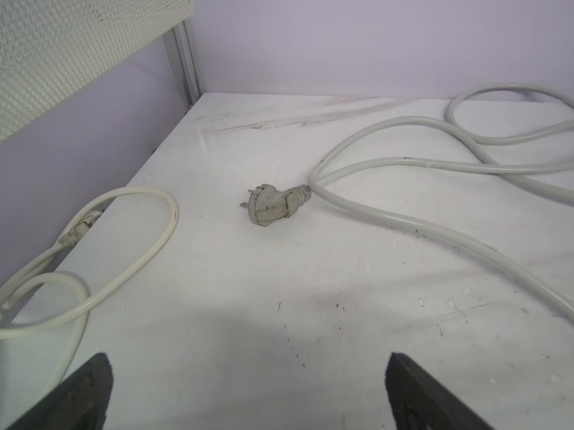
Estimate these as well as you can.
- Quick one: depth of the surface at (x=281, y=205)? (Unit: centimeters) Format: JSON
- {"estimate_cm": 22.9}
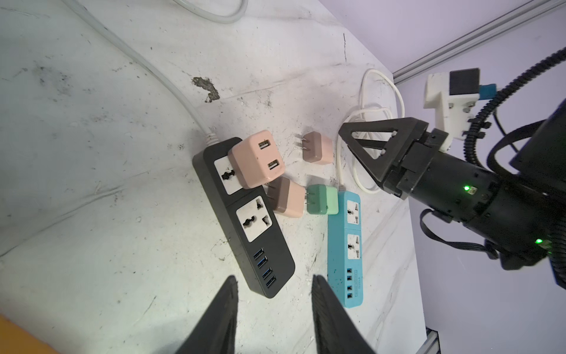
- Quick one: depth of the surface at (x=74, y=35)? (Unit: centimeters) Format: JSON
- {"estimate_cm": 16.3}
